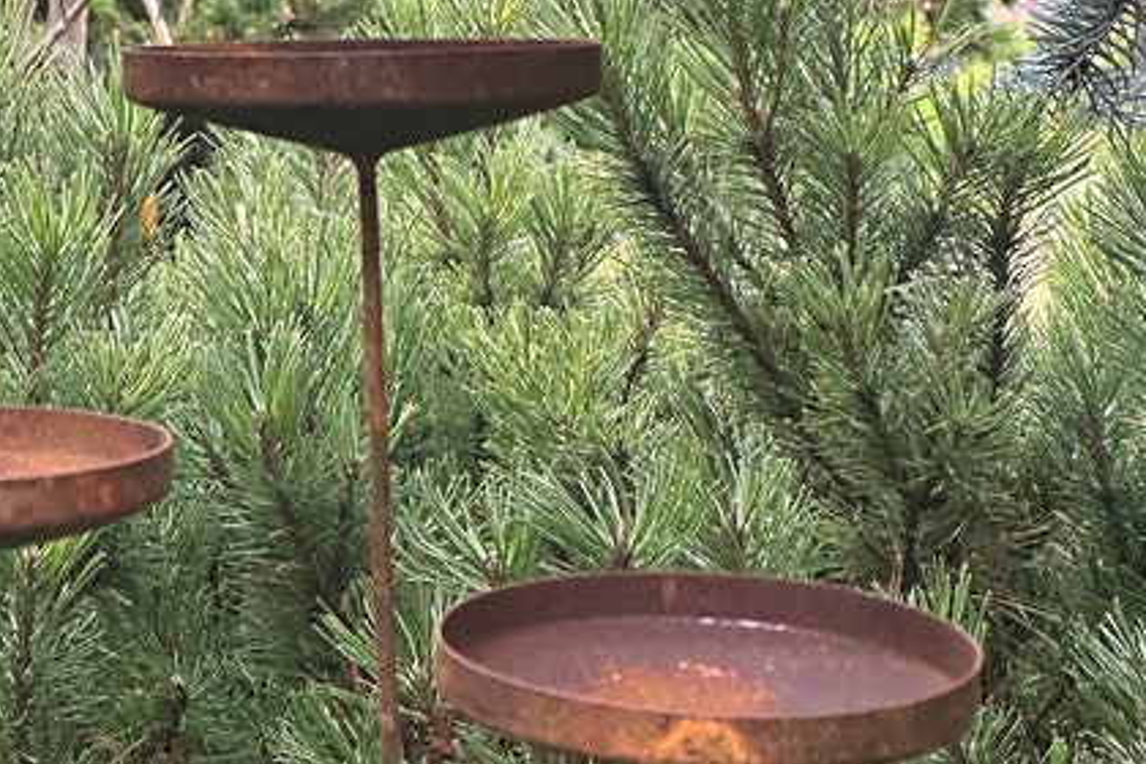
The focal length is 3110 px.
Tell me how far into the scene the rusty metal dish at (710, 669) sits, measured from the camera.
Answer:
89.8 cm
